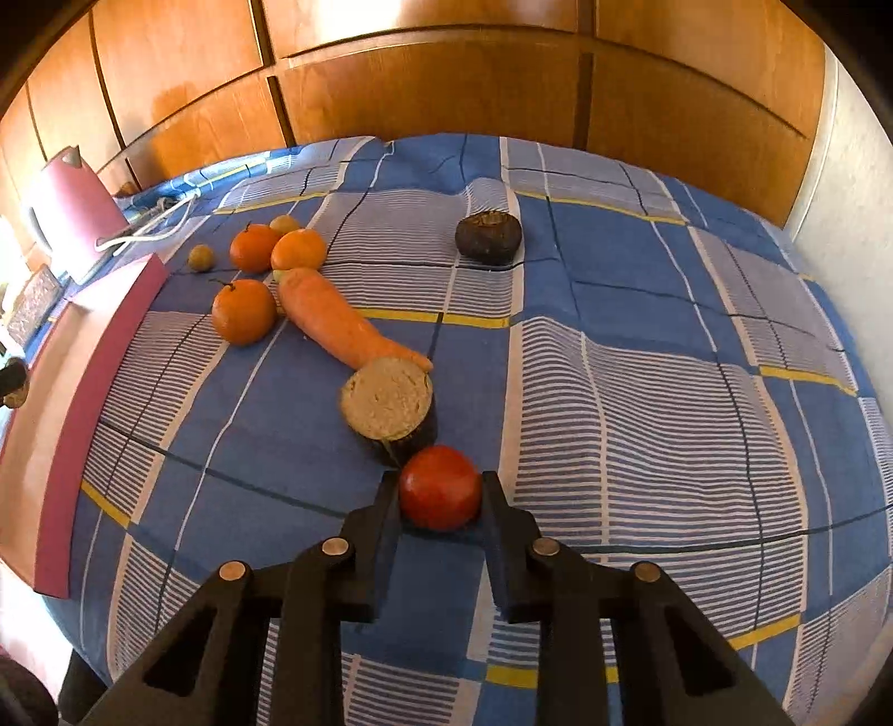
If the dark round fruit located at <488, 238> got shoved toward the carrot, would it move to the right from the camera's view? no
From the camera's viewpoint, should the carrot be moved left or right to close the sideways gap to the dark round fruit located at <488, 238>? right
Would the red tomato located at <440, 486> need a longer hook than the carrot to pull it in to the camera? no
